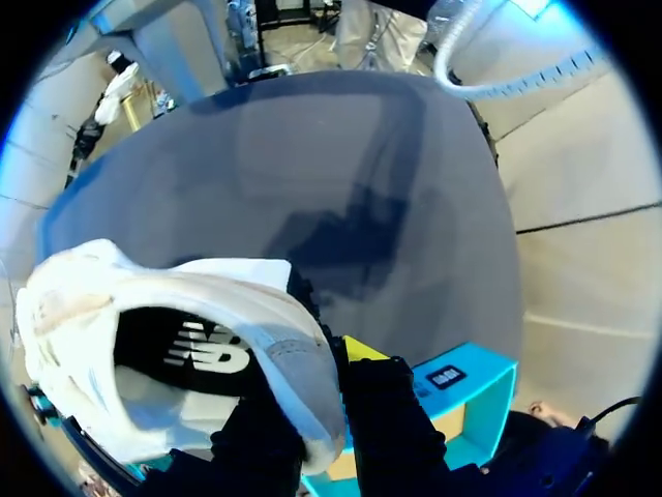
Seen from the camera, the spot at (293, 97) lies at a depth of 35.4 centimeters.
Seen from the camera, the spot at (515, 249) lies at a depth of 39.6 centimeters.
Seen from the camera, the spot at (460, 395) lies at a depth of 22.2 centimeters.
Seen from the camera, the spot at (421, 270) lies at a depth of 35.8 centimeters.
